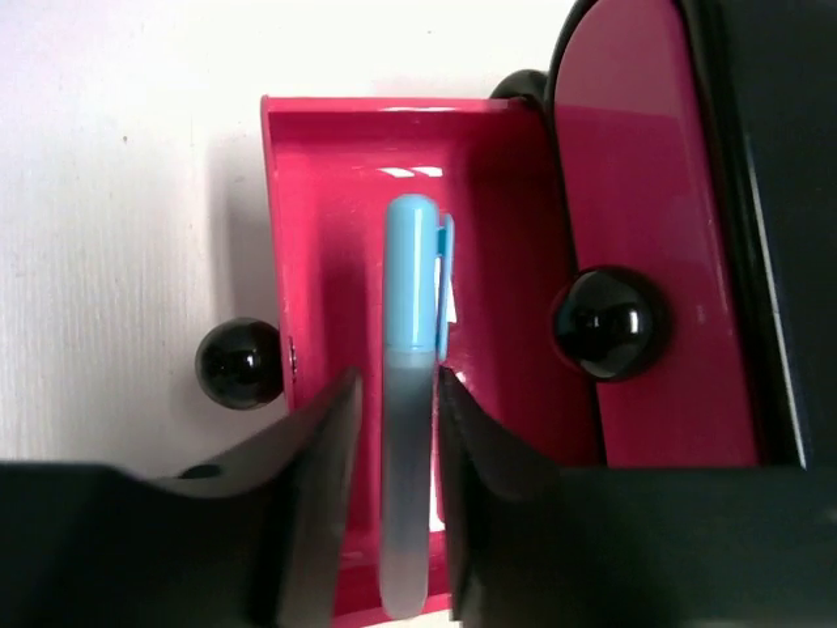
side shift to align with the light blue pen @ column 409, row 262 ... right 0.4 cm
